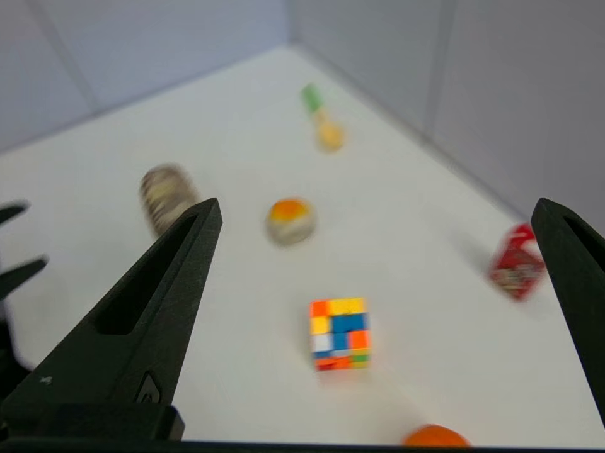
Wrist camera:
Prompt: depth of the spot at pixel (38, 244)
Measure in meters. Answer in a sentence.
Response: Measured from the camera, the spot at pixel (38, 244) is 0.615 meters away.

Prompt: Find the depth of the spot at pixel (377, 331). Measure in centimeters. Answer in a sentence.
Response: In camera coordinates, the spot at pixel (377, 331) has a depth of 46.4 centimeters.

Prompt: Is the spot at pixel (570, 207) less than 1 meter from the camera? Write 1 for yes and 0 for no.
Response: 1

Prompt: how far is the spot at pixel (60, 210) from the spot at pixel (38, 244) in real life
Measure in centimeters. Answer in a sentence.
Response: In the real scene, the spot at pixel (38, 244) and the spot at pixel (60, 210) are separated by 6.8 centimeters, point to point.

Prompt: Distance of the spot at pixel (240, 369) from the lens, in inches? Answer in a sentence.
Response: The spot at pixel (240, 369) sits 17.8 inches from the camera.

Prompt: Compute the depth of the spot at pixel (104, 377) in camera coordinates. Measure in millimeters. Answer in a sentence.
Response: From where the picture was taken, the spot at pixel (104, 377) is about 72 millimeters away.

